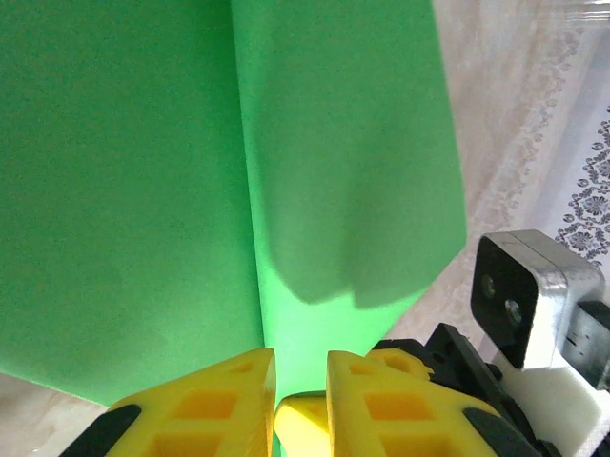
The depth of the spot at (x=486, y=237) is 6 in.
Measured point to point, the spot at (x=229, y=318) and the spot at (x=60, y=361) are 2 in apart.
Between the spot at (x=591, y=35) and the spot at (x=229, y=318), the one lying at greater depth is the spot at (x=591, y=35).
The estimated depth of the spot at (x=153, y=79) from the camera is 3 in.
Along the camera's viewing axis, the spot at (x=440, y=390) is 3 in out.
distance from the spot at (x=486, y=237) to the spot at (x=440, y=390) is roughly 4 in
